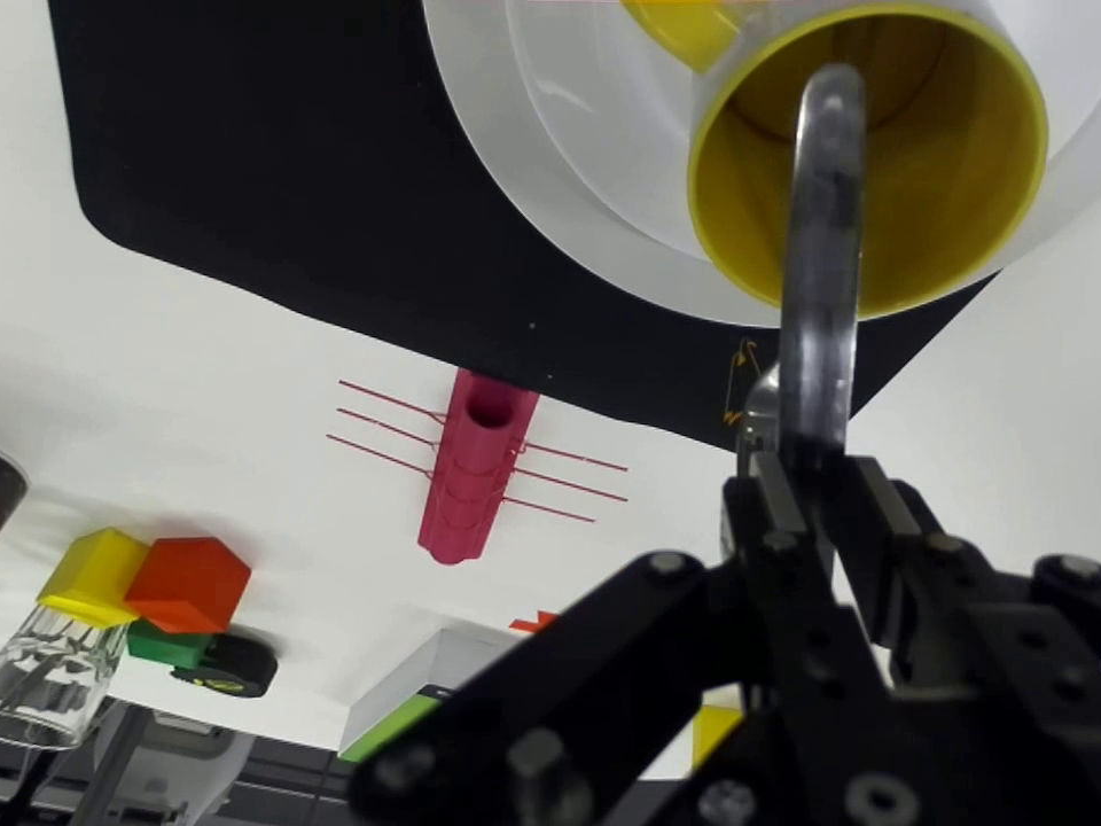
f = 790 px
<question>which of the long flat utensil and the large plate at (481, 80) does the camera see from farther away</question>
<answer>The large plate</answer>
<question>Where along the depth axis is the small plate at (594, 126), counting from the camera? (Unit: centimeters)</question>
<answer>27.2cm</answer>
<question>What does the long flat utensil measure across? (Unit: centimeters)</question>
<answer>1.5cm</answer>
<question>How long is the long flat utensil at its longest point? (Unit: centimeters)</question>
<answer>7.6cm</answer>
